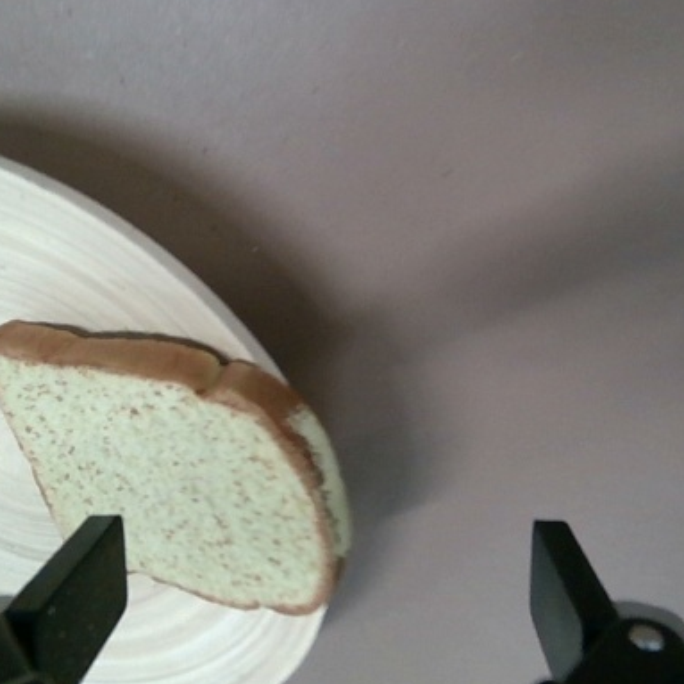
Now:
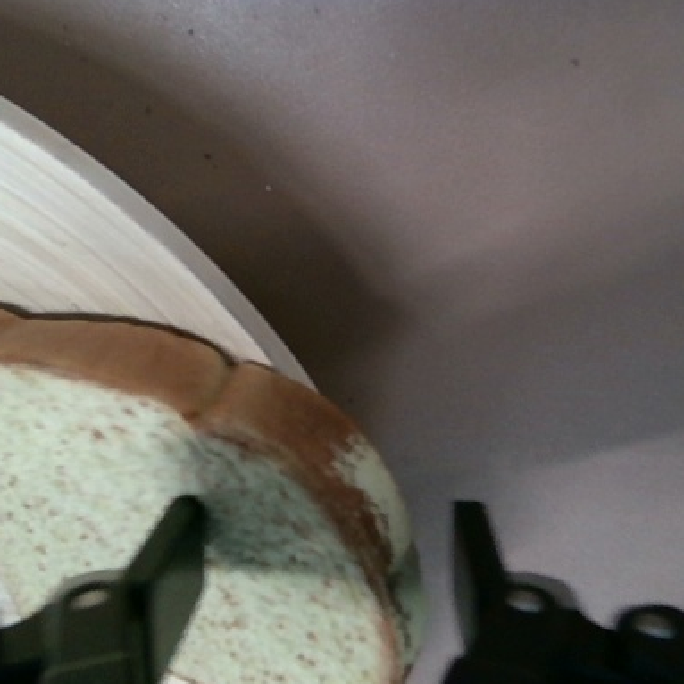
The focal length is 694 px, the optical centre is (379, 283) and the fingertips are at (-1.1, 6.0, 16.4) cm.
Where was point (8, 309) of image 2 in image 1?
[72, 331]
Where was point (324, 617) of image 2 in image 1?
[283, 526]
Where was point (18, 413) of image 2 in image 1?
[80, 400]
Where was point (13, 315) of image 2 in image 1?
[75, 335]
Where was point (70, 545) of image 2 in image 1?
[110, 496]
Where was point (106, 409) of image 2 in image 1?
[142, 393]
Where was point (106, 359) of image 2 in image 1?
[142, 361]
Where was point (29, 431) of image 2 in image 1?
[86, 412]
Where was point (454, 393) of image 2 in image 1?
[384, 385]
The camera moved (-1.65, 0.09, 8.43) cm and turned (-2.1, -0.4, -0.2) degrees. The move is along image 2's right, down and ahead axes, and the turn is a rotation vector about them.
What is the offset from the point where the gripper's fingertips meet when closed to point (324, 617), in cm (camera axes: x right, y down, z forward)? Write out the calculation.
Same point in image 1: (283, 526)
Lens distortion: small
With the camera's turn undone = (283, 526) rotated by (2.1, 0.4, 0.2) degrees = (288, 497)
Disparity in y = 497 − 617 = -120 px
Pixels from centre = 497 − 283 = 214 px
Depth = (focal length × move down − pixels from centre × move ahead) / disparity = (694 × 0.09 − 214 × 8.43) / (-120) = (62.46 − 1804.02) / (-120) = -1741.56 / (-120) = 14.5 cm
Right of the camera = (x − centre x) × depth / focal length = (324 − 379) × 14.5 / 694 = -1.1 cm
Down from the camera = (y − centre y) × depth / focal length = (617 − 283) × 14.5 / 694 = 7.0 cm
Offset = (right, down, depth) − fingertips = (-1.1, 7.0, 14.5) − (-1.1, 6.0, 16.4) = (0.0, 1.0, -1.9) cm
If I closed now, would that point be between the fingertips? yes
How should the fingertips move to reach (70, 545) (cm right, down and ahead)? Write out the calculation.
Same point in image 1: (110, 496)
Lens distortion: small
With the camera's turn undone = (110, 496) rotated by (2.1, 0.4, 0.2) degrees = (118, 467)
Disparity in y = 467 − 545 = -78 px
Pixels from centre = 467 − 283 = 184 px
Depth = (focal length × move down − pixels from centre × move ahead) / disparity = (694 × 0.09 − 184 × 8.43) / (-78) = (62.46 − 1551.12) / (-78) = -1488.66 / (-78) = 19.1 cm
Right of the camera = (x − centre x) × depth / focal length = (70 − 379) × 19.1 / 694 = -8.5 cm
Down from the camera = (y − centre y) × depth / focal length = (545 − 283) × 19.1 / 694 = 7.2 cm
Offset = (right, down, depth) − fingertips = (-8.5, 7.2, 19.1) − (-1.1, 6.0, 16.4) = (-7.4, 1.2, 2.7) cm
If I closed now, would that point be between the fingertips? no
